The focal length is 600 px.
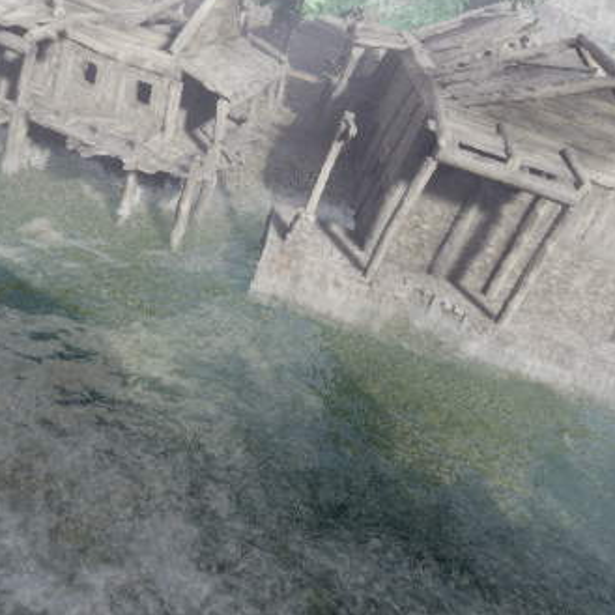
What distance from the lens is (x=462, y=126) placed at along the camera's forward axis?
19.1m

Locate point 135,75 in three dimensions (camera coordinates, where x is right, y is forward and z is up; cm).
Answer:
(-640, 2059, 866)

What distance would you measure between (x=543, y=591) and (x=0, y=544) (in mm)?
10754

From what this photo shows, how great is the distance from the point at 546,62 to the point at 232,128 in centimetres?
1257

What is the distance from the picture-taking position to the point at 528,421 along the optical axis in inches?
770

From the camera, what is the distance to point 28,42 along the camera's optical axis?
18595mm

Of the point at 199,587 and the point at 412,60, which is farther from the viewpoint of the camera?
the point at 412,60

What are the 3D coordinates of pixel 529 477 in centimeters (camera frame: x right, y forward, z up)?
(559, 1743, -414)

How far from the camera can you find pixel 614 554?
53.0 ft

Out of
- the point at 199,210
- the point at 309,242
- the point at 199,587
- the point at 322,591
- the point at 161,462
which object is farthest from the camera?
the point at 199,210

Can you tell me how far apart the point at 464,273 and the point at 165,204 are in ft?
37.6

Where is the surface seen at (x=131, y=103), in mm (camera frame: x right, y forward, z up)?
(-6660, 21097, 7743)

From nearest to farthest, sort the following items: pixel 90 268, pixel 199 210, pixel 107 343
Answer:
pixel 107 343 → pixel 90 268 → pixel 199 210

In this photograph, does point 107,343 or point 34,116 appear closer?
point 107,343

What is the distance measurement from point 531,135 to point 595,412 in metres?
9.04

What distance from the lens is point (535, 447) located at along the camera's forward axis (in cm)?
1860

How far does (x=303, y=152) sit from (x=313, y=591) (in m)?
21.4

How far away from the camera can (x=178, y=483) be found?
12.8m

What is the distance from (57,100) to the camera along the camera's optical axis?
21249mm

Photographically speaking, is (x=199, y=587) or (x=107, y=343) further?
(x=107, y=343)

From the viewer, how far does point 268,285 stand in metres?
20.0

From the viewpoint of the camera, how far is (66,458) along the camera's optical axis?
39.6ft

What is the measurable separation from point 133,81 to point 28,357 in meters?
11.8
